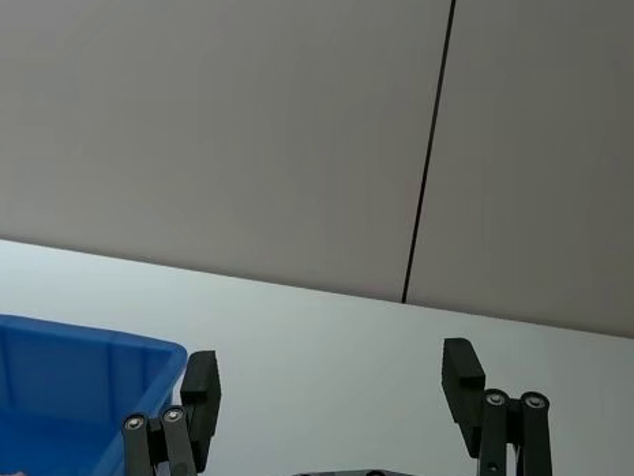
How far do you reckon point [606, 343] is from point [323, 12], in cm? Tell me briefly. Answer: roughly 42.3 centimeters
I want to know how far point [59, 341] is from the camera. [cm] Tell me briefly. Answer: Estimated at 34.9 centimeters.
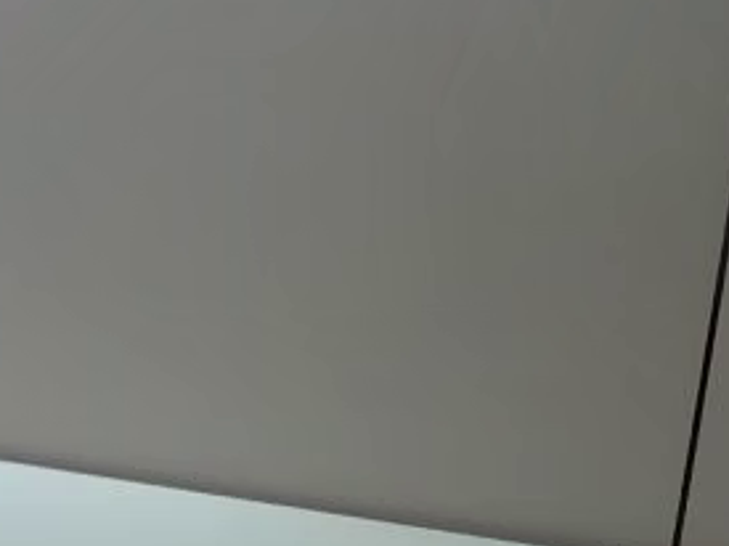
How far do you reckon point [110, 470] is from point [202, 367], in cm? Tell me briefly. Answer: roughly 9.6 centimeters
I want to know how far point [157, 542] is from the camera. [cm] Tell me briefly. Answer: Estimated at 56.1 centimeters.
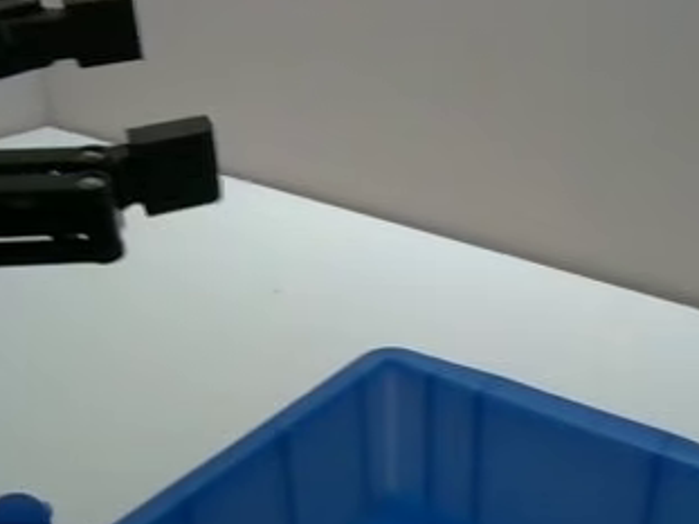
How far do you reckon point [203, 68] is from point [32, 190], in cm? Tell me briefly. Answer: roughly 62.1 centimeters
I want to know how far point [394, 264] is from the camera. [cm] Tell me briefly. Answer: Estimated at 61.8 centimeters.
